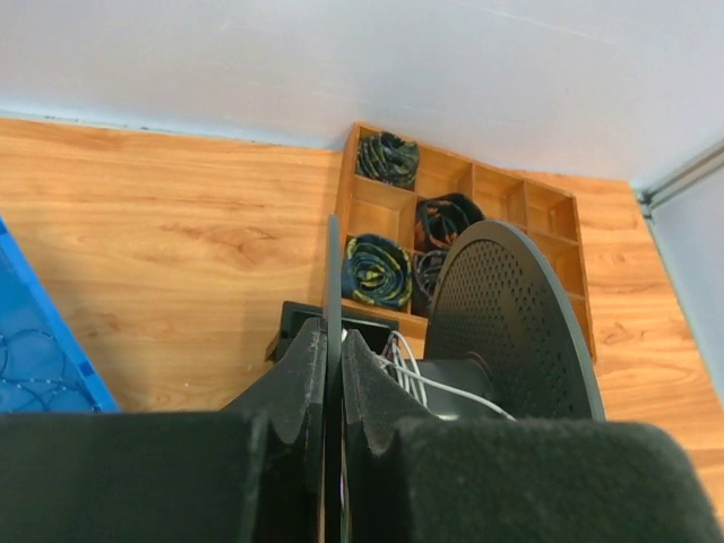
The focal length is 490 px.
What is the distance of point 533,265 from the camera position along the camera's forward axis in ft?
0.522

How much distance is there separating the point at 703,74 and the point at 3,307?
2.808 ft

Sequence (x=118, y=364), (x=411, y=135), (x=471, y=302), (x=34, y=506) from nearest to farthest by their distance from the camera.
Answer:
(x=34, y=506) → (x=471, y=302) → (x=118, y=364) → (x=411, y=135)

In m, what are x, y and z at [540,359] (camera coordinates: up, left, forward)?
(-0.027, -0.054, 0.151)

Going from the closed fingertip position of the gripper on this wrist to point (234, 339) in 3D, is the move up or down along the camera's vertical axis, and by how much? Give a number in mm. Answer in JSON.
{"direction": "down", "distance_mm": 53}

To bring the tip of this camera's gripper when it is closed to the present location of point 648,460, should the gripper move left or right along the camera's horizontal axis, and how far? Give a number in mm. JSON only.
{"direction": "right", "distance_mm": 28}

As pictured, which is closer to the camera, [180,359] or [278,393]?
[278,393]

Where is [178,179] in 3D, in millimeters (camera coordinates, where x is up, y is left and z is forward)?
(109, 218, 568)

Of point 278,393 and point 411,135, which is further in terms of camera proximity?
point 411,135

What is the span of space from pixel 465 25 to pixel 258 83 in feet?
0.776

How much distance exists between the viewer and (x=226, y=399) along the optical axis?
1.587ft

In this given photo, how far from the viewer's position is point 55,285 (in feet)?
1.540

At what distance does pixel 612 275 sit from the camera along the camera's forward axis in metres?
0.762

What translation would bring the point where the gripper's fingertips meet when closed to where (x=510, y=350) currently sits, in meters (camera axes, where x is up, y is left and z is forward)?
(-0.007, -0.058, 0.019)

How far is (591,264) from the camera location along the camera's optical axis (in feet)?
2.477

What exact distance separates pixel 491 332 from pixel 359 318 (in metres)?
0.311

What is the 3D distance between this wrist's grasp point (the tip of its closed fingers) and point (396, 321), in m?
0.356

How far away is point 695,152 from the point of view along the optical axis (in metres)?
0.820

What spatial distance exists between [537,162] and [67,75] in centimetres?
65.7

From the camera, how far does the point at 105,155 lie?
1.796ft

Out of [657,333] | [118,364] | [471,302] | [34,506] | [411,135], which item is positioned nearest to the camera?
[34,506]

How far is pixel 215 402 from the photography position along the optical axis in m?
0.479

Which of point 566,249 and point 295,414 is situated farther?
point 566,249

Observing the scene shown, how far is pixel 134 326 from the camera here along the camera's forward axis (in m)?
0.481

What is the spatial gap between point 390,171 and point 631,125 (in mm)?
391

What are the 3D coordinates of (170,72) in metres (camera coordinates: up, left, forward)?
(0.219, 0.212, 0.528)

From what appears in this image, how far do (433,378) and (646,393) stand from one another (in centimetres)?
64.1
